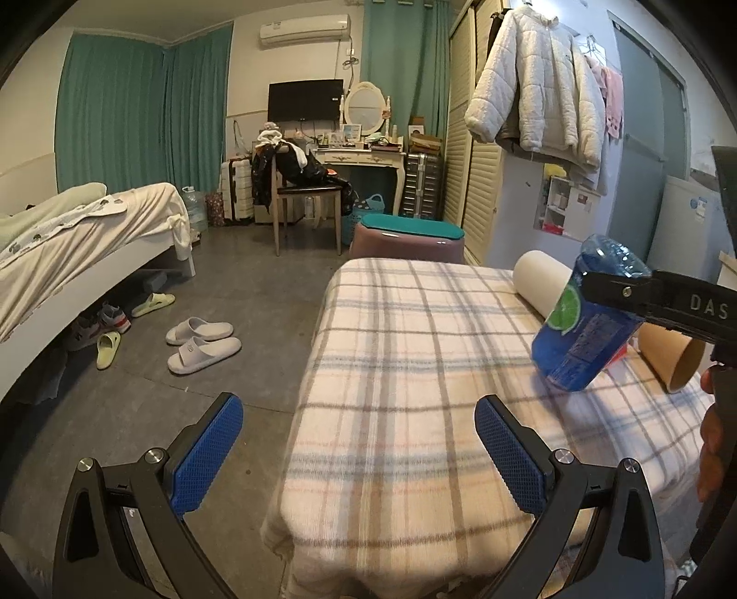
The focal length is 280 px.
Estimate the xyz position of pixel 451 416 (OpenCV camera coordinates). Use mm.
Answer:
(65, 70, 181)

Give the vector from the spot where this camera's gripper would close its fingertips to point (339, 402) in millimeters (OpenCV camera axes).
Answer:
(-13, 25, 59)

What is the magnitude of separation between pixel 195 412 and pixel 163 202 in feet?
3.471

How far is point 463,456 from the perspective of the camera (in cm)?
15.3

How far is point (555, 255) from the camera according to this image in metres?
1.146

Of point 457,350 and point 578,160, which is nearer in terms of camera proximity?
point 457,350

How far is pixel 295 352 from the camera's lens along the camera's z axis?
39.67 inches

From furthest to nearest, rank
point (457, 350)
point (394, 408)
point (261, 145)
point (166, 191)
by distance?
1. point (261, 145)
2. point (166, 191)
3. point (457, 350)
4. point (394, 408)

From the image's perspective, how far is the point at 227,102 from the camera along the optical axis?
7.093 ft

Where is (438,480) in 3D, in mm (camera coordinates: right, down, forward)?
(47, 96, 139)

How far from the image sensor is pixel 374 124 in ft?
7.013

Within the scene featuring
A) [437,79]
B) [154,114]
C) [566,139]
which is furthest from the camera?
[154,114]

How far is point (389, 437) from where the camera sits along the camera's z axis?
16.6cm

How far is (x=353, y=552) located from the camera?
10.3 centimetres

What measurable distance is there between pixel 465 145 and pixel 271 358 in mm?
1864

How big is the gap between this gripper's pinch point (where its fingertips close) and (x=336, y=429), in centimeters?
5.6

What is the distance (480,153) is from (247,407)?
5.871 ft

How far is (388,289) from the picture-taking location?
33.7 centimetres

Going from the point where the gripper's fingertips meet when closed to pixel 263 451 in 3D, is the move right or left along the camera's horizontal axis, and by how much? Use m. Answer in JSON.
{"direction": "left", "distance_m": 0.247}

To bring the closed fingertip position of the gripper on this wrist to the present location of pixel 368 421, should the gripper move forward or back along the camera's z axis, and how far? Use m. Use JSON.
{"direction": "forward", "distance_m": 0.046}

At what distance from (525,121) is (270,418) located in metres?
1.304

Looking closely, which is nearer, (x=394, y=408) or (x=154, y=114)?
(x=394, y=408)

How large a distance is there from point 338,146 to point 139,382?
2.227 meters

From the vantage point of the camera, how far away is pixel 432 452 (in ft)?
0.513

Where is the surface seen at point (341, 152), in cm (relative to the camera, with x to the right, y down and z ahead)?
(-13.7, -131.8, 203.0)

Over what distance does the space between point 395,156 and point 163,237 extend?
69.66 inches

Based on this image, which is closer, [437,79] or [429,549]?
[429,549]
